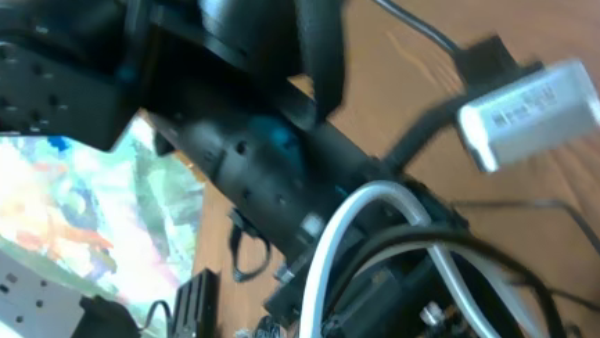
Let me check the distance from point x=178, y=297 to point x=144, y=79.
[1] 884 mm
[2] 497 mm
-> 2
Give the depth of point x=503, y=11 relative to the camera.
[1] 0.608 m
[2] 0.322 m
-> 1
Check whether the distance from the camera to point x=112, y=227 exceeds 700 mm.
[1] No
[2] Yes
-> 2
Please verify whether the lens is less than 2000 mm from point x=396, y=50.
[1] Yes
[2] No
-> 1
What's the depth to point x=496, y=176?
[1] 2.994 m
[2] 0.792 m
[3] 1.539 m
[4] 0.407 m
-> 4
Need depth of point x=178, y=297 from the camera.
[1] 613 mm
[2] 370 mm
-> 1
